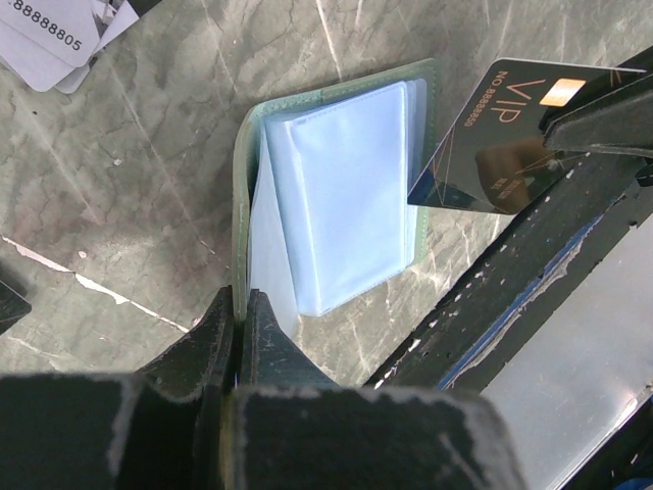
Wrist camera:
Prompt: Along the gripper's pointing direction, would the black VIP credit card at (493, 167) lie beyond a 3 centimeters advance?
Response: Yes

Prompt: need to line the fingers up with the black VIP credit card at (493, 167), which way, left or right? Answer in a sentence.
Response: With the gripper as reference, the black VIP credit card at (493, 167) sits to the right.

